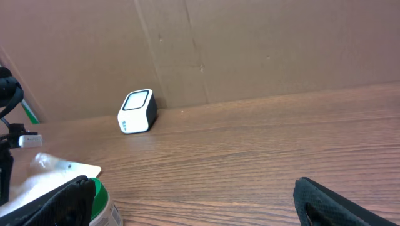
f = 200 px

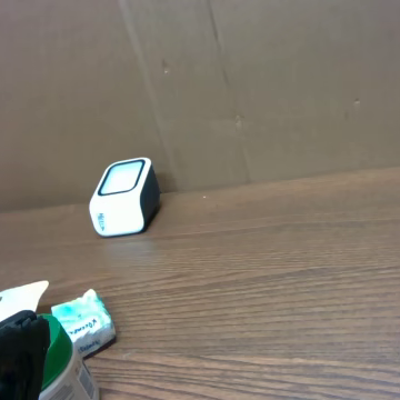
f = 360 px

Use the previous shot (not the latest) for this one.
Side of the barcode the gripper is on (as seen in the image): right
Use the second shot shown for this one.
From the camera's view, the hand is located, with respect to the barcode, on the right.
